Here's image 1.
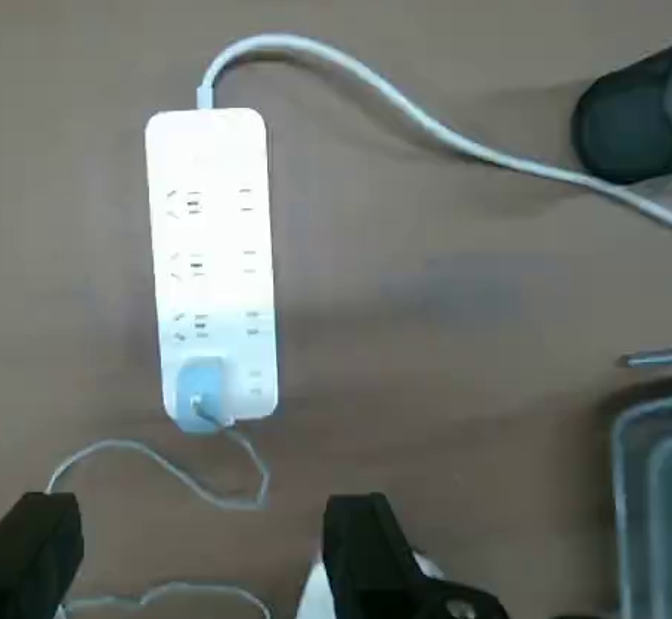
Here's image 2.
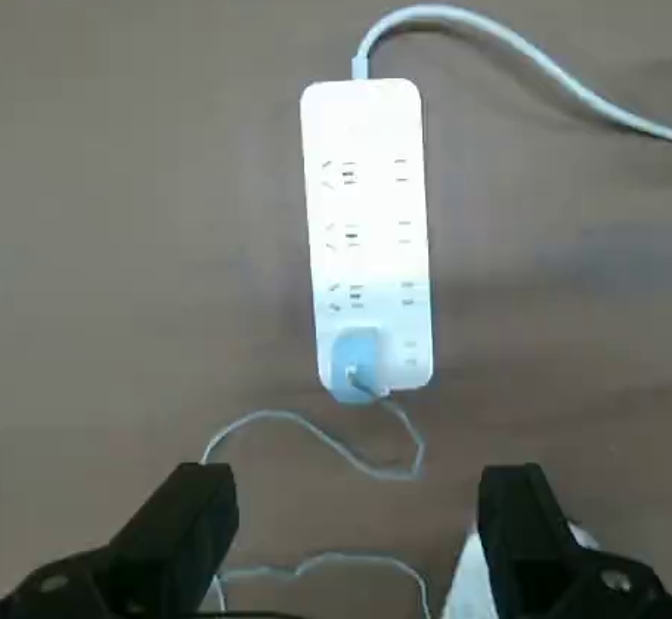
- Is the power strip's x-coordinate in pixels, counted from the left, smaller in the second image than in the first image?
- No
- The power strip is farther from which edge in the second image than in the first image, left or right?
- Left
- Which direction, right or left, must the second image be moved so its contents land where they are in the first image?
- Left
